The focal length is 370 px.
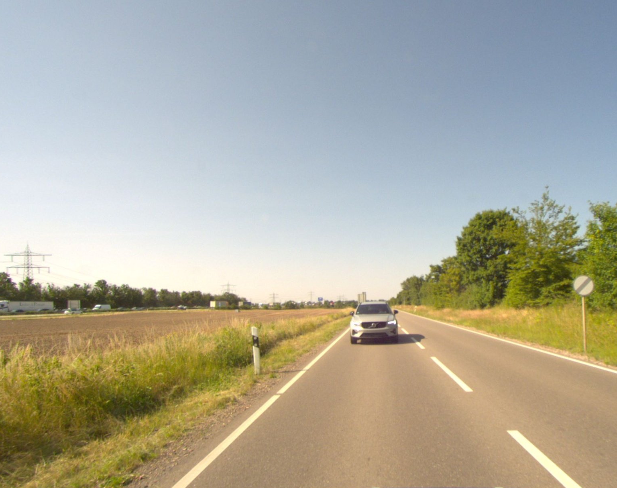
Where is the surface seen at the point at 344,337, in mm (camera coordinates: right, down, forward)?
(1879, 4642, 17658)

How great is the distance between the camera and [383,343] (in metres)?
14.1

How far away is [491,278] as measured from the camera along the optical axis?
27041 millimetres

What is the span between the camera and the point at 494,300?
26736 mm

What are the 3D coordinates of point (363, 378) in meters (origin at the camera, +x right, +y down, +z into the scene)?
(1.25, 2.99, 7.77)

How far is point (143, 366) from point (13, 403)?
2.32 metres

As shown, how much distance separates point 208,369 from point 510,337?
12488mm

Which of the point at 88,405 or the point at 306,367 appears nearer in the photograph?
the point at 88,405

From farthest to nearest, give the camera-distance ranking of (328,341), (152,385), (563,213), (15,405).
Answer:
(563,213)
(328,341)
(152,385)
(15,405)

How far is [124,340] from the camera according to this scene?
21.6 metres

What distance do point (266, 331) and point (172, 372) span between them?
32.6 ft

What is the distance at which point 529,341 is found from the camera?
39.9 ft

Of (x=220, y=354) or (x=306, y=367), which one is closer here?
(x=306, y=367)

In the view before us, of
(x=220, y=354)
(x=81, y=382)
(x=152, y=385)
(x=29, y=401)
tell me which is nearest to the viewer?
(x=29, y=401)

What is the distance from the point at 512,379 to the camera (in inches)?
261

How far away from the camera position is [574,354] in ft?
30.1

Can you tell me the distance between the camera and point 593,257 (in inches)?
561

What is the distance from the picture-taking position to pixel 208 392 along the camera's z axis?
7517 millimetres

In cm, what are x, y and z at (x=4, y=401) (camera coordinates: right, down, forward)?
(-398, 215, 546)

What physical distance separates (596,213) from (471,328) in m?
9.22

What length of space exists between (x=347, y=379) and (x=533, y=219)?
19001 millimetres

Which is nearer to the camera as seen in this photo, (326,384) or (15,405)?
(15,405)

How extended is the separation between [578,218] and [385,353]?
16.4 meters
